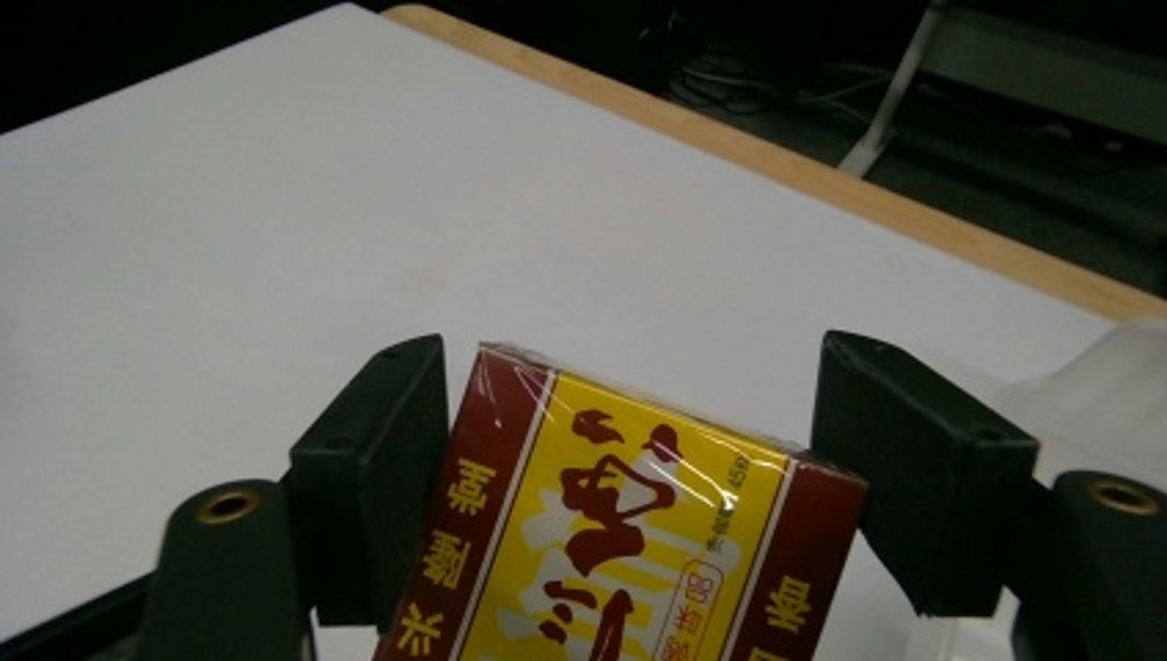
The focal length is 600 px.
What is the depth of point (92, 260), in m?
0.310
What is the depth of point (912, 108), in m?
1.844
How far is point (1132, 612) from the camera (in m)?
0.049
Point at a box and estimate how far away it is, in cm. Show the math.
Pixel: (642, 532)
Edges: (434, 500), (817, 630)
Apparent span = √((817 - 434)² + (630 - 500)²) = 404 px
Real span ≈ 5.4 cm
Distance = focal length × real span / apparent span = 600 × 5.4 / 404 = 8.0 cm
